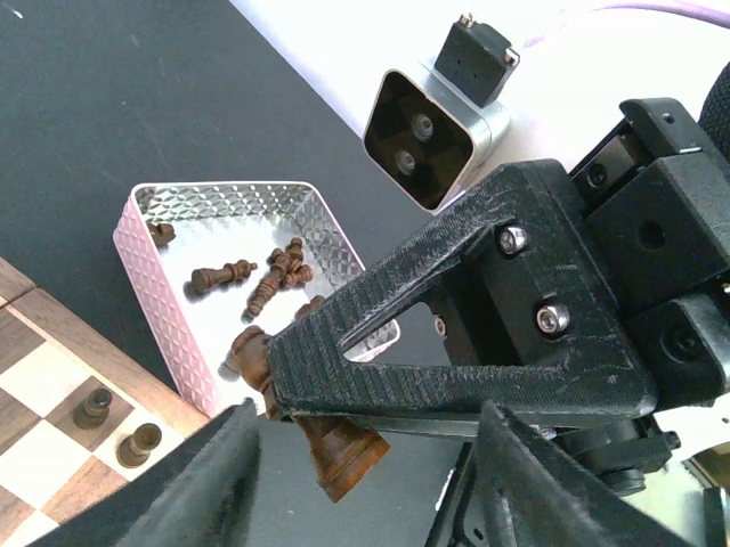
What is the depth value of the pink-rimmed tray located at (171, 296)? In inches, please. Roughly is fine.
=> 11
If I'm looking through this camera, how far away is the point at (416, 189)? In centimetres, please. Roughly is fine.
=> 17
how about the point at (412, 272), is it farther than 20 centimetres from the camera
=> No
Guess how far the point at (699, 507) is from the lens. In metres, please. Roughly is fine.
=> 0.63
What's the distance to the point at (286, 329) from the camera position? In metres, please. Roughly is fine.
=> 0.10
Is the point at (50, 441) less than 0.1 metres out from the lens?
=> No
